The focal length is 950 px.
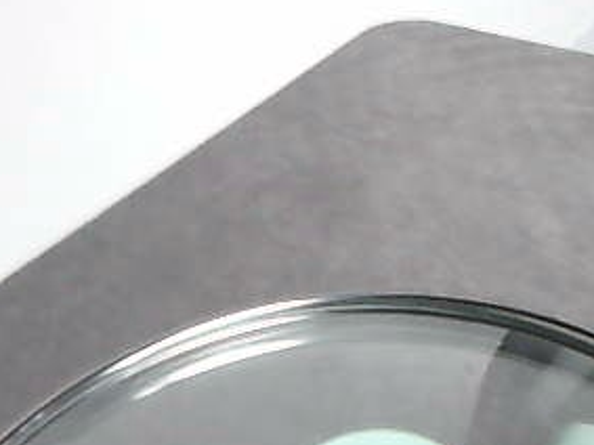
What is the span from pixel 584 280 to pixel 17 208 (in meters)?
0.35

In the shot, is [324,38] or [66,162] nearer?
[66,162]

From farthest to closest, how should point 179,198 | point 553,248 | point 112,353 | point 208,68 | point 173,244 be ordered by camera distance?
1. point 208,68
2. point 179,198
3. point 173,244
4. point 553,248
5. point 112,353

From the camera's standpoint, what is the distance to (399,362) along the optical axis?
7.69 inches

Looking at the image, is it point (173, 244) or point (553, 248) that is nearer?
point (553, 248)

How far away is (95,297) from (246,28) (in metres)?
0.26

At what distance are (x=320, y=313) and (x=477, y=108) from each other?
570mm

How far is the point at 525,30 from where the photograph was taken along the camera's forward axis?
46.34 inches

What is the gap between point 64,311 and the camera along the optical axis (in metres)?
0.59

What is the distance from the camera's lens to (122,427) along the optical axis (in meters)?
0.18

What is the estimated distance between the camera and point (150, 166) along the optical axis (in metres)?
0.70

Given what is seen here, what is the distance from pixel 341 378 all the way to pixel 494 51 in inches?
26.46

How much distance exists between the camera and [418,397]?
7.52 inches

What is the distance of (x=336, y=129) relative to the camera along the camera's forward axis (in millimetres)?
737

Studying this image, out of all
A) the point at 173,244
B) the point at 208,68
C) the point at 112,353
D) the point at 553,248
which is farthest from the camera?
the point at 208,68

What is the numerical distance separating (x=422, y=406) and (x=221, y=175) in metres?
0.52

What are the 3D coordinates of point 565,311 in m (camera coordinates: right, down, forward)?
(0.156, 0.052, 0.543)

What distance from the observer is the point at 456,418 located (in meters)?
0.19

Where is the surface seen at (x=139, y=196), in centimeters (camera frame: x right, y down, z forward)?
(-11.0, -1.8, 68.4)

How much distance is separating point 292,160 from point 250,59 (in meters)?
0.10

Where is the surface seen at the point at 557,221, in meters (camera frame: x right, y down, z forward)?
(0.171, -0.001, 0.614)

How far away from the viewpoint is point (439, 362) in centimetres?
19.3

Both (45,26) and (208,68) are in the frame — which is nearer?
(45,26)
